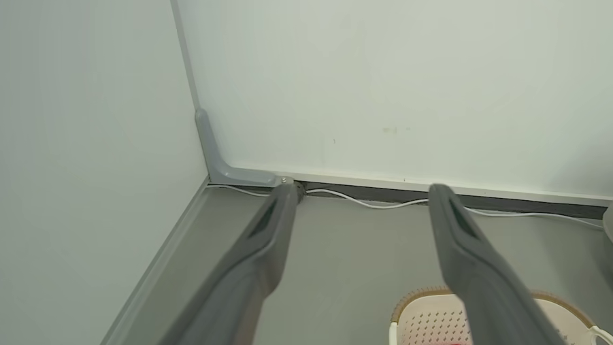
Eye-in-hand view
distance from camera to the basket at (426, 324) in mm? 452
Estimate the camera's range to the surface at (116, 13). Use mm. 454
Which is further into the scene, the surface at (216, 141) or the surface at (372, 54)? surface at (216, 141)
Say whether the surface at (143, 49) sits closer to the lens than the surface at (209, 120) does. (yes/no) Yes
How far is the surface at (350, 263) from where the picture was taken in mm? 632
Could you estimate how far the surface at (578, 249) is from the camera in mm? 631
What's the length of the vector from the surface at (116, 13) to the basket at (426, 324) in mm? 594
